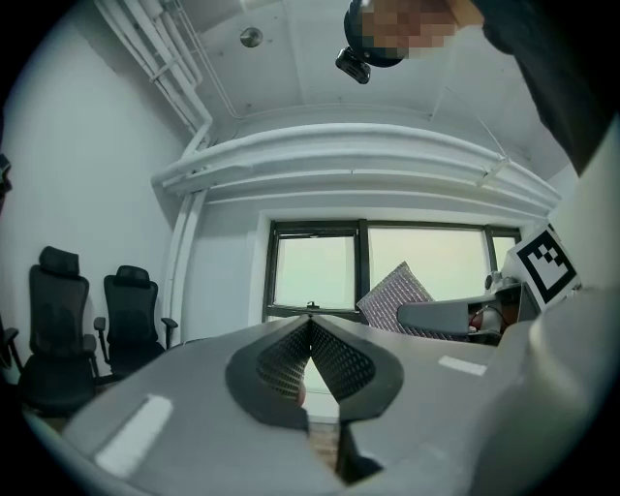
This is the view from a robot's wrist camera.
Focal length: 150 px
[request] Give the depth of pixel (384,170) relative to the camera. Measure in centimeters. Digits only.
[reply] 99.1
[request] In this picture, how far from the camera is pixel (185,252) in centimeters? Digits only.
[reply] 108.9
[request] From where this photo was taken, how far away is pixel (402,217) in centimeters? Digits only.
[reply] 124.8
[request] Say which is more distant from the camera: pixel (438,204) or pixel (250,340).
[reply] pixel (438,204)
